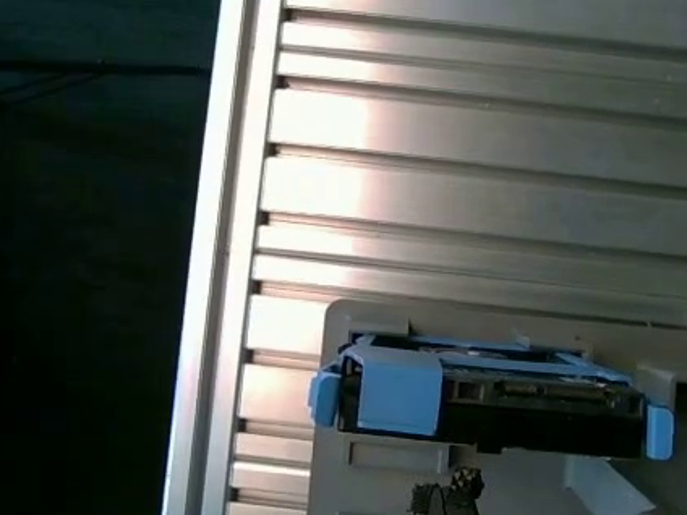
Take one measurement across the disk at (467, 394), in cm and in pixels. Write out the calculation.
True span ≈ 11.3 cm
Endpoints: (312, 380), (672, 413)
Apparent span = √((672 - 312)² + (413 - 380)²) = 362 px
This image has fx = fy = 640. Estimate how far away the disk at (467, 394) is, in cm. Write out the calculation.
Distance from the camera = focal length · true span / apparent span = 640 · 11.3 / 362 = 20.0 cm
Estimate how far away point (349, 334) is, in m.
0.352
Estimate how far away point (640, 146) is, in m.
0.367
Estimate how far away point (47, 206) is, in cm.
120.6
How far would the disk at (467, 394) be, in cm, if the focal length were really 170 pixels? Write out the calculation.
Distance from the camera = focal length · true span / apparent span = 170 · 11.3 / 362 = 5.3 cm
